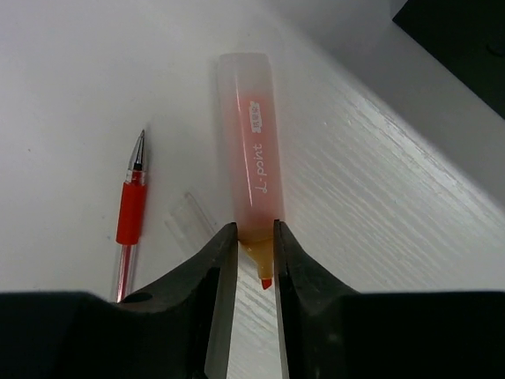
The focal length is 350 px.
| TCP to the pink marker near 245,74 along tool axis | 5.7cm |
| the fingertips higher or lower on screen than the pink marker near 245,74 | lower |
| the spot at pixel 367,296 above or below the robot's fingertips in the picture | below |
